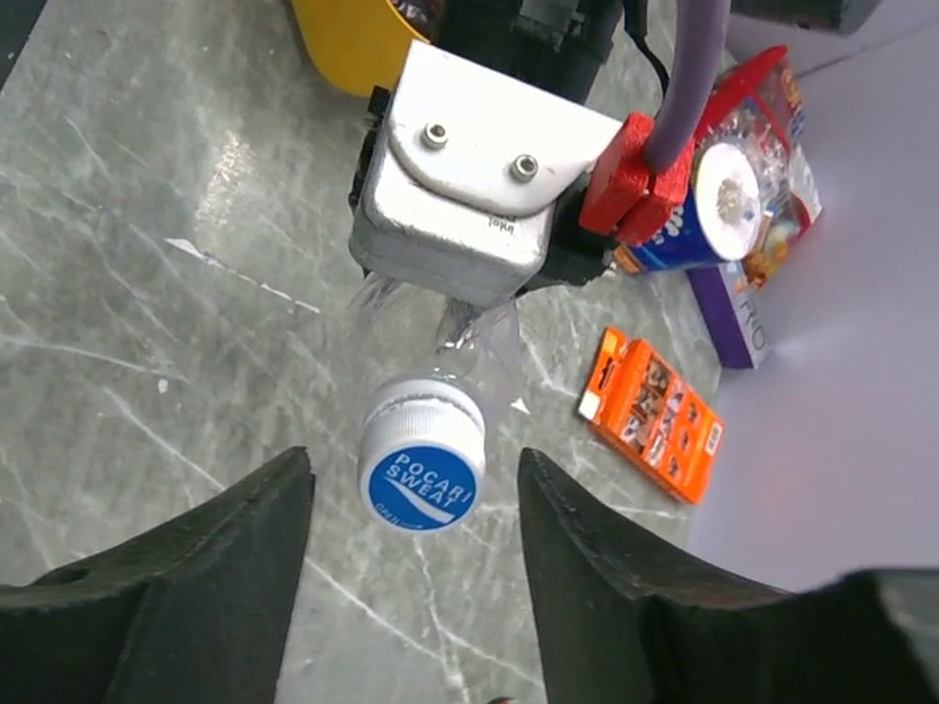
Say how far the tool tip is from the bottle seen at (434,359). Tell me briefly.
The gap is 32 millimetres.
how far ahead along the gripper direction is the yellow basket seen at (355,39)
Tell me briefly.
324 millimetres ahead.
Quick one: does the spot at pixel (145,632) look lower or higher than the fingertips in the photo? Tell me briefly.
In the photo, the spot at pixel (145,632) appears lower than the fingertips.
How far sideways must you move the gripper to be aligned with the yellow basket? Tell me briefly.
For the yellow basket: 45 millimetres to the left.
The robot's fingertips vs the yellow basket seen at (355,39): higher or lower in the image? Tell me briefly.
In the image, the robot's fingertips appear lower than the yellow basket seen at (355,39).
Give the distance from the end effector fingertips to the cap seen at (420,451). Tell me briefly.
It's 8 millimetres.
